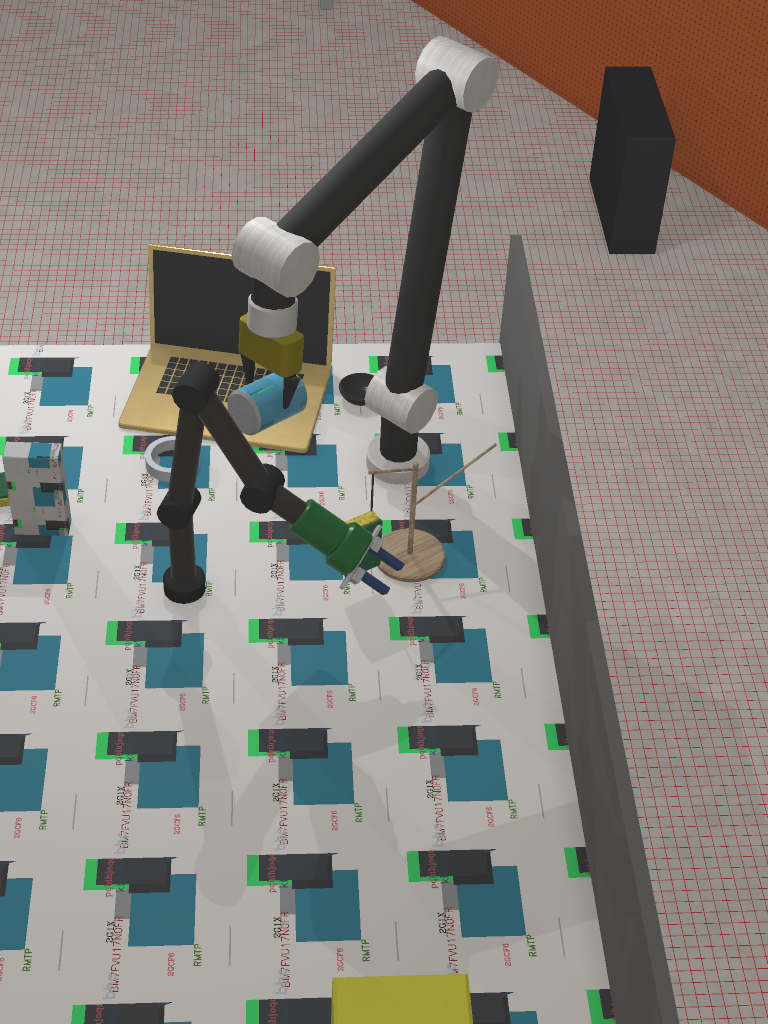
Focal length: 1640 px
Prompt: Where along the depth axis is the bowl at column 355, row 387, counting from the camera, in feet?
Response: 10.3 ft

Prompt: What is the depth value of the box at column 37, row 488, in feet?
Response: 9.1 ft

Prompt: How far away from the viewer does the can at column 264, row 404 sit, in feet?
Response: 8.3 ft

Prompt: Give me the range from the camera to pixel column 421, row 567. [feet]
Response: 9.2 ft

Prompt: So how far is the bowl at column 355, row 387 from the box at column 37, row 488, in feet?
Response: 2.2 ft

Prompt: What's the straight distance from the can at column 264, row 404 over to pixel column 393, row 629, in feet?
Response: 1.5 ft

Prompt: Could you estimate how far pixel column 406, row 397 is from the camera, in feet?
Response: 9.3 ft

